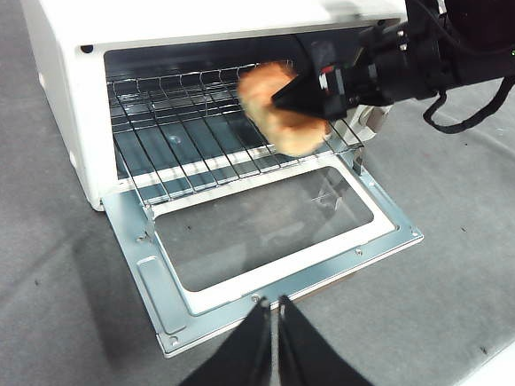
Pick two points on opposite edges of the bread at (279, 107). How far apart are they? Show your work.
Actual span ≈ 10.7 cm
Edges: (254, 67), (309, 153)
Span in pixels = sqrt((309 - 254)^2 + (153 - 67)^2) = 102 px
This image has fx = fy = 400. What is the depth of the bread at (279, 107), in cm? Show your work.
Depth = focal length * actual span / span in pixels = 400 * 10.7 / 102 = 42.0 cm
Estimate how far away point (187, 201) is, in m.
0.40
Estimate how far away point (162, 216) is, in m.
0.43
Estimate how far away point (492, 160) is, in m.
0.63
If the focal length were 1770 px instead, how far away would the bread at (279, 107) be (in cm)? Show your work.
Depth = focal length * actual span / span in pixels = 1770 * 10.7 / 102 = 185.7 cm
